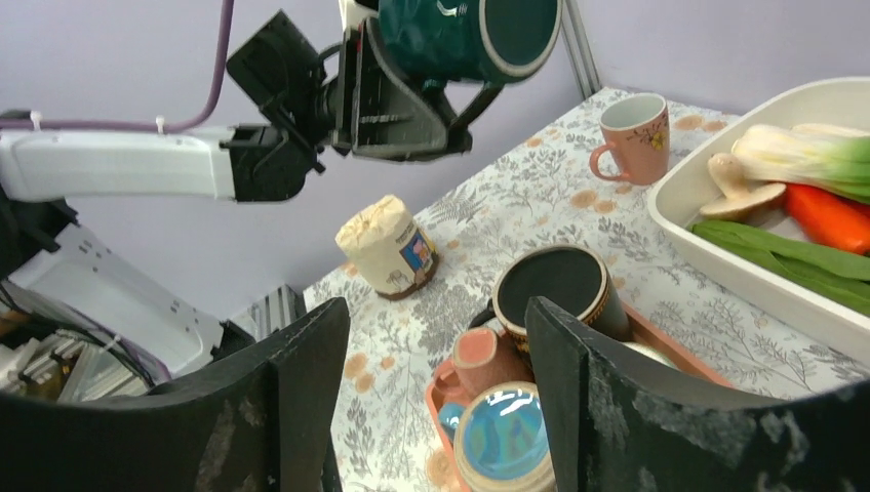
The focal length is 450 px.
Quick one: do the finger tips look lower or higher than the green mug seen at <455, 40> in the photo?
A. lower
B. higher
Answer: A
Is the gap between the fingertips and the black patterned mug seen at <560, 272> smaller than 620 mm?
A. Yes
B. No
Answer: A
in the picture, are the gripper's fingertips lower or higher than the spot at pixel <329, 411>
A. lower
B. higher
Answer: B
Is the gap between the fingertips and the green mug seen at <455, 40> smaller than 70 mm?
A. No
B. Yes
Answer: A
